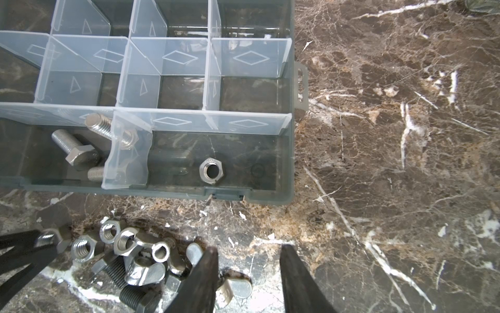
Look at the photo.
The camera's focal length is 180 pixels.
- Scanning this image left to right, as in English, would you reach the translucent divider at (x=127, y=151) before or after the centre?
- Before
- If this photo were flipped top-to-bottom, which side of the translucent divider at (x=127, y=151) would the lone silver nut at (x=211, y=171) be on: left or right?
- Right
